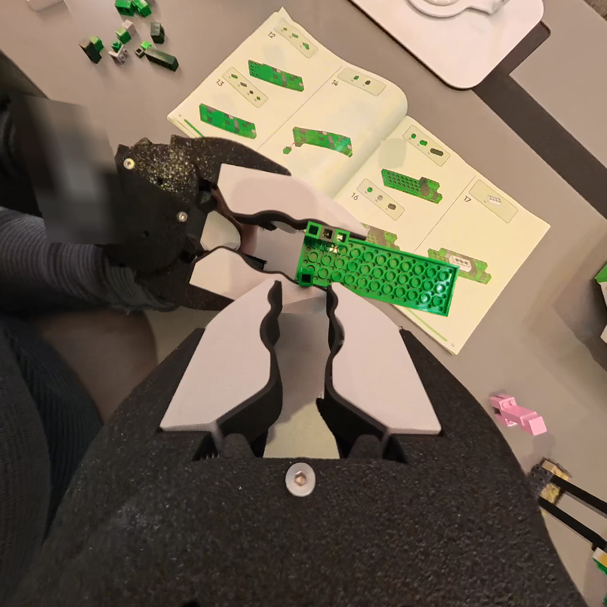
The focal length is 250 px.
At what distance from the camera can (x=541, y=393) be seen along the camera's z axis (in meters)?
0.259

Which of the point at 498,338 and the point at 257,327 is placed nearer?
the point at 257,327

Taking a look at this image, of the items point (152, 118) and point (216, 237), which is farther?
point (152, 118)

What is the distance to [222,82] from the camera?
278 millimetres

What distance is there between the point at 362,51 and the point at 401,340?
14.26 inches

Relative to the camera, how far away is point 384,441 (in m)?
0.062

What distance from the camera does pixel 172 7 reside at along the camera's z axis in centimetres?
28.5

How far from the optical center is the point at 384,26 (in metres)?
0.290

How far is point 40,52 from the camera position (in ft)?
0.897

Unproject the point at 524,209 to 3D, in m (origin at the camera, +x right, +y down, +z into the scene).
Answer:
(0.242, -0.103, 0.279)

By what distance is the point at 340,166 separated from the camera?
0.259 metres

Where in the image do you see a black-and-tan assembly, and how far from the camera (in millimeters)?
(551,482), 234 millimeters

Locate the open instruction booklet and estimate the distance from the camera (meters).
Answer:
(328, 131), 0.262 meters

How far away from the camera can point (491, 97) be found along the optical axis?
291 millimetres

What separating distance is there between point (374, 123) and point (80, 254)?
290 millimetres

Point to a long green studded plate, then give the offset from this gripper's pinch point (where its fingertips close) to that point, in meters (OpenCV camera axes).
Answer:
[377, 279], offset (0.044, -0.005, 0.008)

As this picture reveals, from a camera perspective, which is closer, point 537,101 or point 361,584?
point 361,584

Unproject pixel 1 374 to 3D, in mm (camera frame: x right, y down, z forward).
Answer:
(-179, 42, 150)

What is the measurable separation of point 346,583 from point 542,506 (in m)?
0.313

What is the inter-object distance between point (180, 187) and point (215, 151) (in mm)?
29
